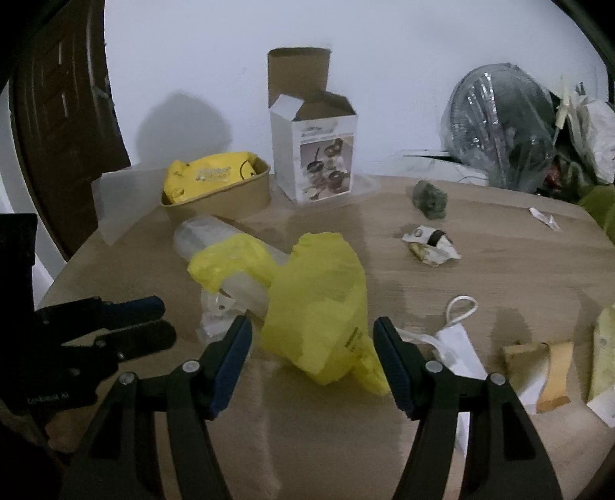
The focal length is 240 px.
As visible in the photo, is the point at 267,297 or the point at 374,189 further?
the point at 374,189

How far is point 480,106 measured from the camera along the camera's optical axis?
39.9 cm

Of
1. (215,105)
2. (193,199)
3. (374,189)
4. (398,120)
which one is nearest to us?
(193,199)

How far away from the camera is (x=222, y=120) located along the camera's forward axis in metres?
0.484

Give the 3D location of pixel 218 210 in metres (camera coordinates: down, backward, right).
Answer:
(-0.062, -0.293, -0.124)

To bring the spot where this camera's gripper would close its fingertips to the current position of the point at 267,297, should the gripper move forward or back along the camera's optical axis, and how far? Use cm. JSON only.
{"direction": "forward", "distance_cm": 5.5}

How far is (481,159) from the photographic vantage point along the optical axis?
0.483 m

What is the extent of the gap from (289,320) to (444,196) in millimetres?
252

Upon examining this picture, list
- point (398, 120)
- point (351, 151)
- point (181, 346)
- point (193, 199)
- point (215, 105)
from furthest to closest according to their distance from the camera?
point (398, 120) → point (215, 105) → point (351, 151) → point (193, 199) → point (181, 346)

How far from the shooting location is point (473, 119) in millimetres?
437

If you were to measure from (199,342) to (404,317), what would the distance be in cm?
17.8

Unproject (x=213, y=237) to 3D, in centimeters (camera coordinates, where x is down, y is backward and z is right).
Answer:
(-2.0, -23.4, -10.3)

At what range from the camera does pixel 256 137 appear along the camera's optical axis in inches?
20.82

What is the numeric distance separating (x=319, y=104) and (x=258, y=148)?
323 mm

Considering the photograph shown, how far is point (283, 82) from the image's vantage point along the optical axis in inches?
10.17

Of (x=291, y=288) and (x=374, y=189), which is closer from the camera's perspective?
(x=291, y=288)

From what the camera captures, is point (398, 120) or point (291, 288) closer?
point (291, 288)

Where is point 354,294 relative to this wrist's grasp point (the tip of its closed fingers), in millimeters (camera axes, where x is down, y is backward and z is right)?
(-12, -24, 28)

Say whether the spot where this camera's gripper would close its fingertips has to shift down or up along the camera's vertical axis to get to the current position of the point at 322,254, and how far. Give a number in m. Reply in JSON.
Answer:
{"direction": "up", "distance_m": 0.038}

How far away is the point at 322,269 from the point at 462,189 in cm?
34.8

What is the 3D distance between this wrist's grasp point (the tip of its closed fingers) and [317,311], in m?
0.012

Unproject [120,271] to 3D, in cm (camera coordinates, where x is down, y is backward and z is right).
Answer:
(2.2, -25.9, -27.9)

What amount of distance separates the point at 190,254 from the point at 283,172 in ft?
0.570

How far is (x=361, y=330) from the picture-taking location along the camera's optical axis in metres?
0.139

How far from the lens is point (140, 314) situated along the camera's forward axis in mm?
140

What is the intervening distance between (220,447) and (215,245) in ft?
0.529

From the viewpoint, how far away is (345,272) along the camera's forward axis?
0.167 meters
